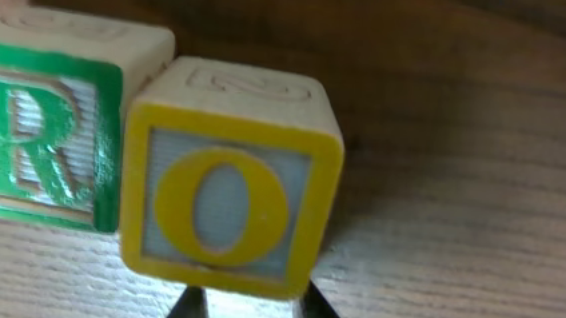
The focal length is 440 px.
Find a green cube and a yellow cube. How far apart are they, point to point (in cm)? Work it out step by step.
Green cube: pixel (31, 74), depth ~ 5.7 cm
Yellow cube: pixel (235, 144), depth ~ 5.9 cm
Offset across the image ~ 2.9 cm
Depth offset = 5.9 - 5.7 = 0.2 cm
Straight-line distance = sqrt(offset across the image**2 + depth offset**2) = sqrt(2.9**2 + 0.2**2) = 2.9 cm
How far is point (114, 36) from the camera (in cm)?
6.9
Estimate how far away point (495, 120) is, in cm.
8.5
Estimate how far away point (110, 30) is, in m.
0.072
